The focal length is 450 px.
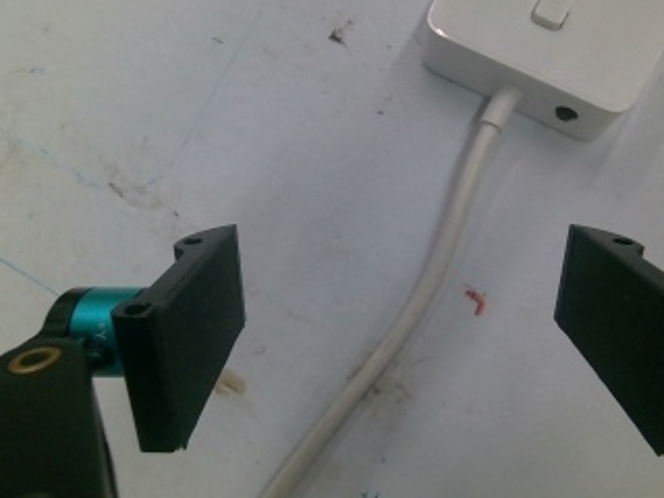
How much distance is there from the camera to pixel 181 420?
0.08m

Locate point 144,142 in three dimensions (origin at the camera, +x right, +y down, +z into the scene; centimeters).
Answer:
(-8.9, -5.1, 22.0)

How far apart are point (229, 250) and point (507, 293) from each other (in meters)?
0.13

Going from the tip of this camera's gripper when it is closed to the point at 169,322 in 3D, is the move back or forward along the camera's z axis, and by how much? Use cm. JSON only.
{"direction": "back", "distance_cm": 3.7}

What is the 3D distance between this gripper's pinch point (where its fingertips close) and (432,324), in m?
0.08

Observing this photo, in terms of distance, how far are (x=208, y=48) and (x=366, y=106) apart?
83mm

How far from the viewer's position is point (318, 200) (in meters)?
0.20

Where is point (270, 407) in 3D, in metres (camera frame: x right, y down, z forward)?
(-0.026, 0.068, 0.194)

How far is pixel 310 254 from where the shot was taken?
0.656 ft

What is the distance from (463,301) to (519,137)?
0.248ft

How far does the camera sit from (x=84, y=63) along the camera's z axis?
230 millimetres

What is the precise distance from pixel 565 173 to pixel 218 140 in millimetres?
156

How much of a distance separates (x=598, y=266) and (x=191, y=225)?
17.0 cm

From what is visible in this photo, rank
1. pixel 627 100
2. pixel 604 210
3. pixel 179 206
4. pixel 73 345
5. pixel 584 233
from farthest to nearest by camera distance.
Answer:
pixel 179 206, pixel 604 210, pixel 627 100, pixel 584 233, pixel 73 345

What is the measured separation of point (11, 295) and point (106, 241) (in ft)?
0.17

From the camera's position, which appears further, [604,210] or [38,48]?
[38,48]

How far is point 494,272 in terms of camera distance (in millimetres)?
186

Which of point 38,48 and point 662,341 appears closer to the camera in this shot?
point 662,341

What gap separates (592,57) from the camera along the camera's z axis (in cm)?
16.1

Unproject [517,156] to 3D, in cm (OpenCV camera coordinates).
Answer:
(8.1, -4.0, 19.0)

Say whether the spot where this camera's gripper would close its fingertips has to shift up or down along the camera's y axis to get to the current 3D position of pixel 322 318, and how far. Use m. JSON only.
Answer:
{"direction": "down", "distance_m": 0.024}

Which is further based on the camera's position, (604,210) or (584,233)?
(604,210)

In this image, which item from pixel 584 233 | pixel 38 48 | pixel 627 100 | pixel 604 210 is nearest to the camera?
pixel 584 233

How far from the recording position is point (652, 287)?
7.5cm

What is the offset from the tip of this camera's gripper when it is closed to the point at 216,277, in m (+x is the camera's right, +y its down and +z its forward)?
(-0.042, -0.001, -0.016)

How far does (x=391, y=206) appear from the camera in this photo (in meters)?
0.20

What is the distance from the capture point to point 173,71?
0.22 meters
